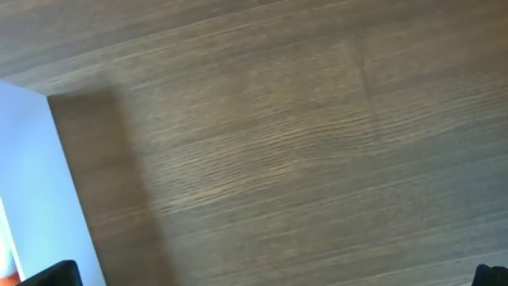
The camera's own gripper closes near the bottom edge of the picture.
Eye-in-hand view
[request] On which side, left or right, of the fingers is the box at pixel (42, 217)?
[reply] left
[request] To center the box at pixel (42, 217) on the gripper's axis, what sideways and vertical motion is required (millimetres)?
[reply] 168 to the left and 96 down
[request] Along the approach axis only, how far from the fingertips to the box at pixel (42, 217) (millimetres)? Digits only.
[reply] 154
